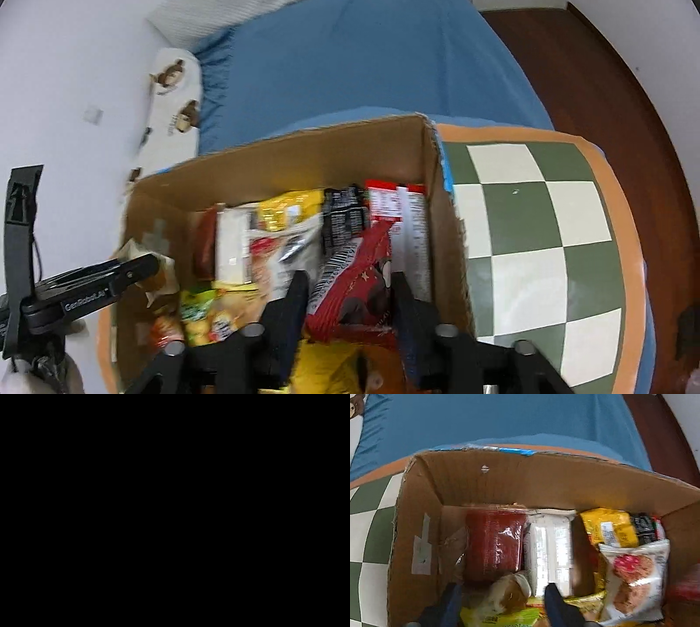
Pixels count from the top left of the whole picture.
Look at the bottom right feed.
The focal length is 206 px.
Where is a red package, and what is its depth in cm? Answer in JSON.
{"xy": [496, 544], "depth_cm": 19.4}
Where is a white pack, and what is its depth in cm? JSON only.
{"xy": [553, 547], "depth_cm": 19.0}
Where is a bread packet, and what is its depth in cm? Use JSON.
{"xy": [509, 594], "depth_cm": 17.4}
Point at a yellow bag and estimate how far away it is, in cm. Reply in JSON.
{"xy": [609, 527], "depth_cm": 20.4}
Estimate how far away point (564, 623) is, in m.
0.08
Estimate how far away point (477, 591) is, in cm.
19.2
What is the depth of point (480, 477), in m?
0.15
